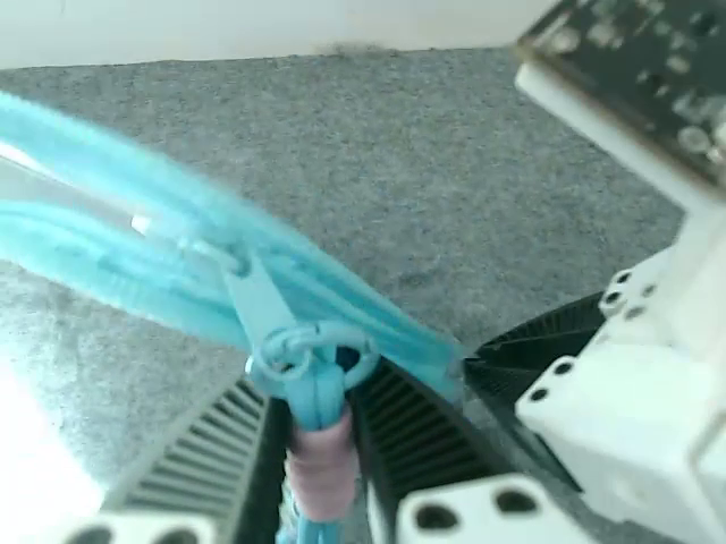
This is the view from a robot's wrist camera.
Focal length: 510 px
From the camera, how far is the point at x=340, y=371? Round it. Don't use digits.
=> eleven centimetres
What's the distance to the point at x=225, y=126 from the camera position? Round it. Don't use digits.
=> thirty-eight centimetres
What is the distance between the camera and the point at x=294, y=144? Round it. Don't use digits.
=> thirty-seven centimetres
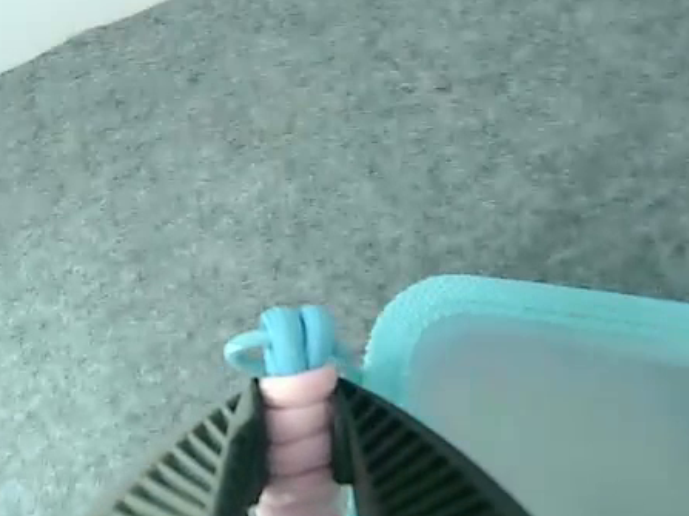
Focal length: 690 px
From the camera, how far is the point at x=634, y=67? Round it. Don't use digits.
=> twenty-three centimetres
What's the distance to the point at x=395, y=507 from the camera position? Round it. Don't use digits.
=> nine centimetres
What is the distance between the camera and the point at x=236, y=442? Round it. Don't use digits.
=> eleven centimetres
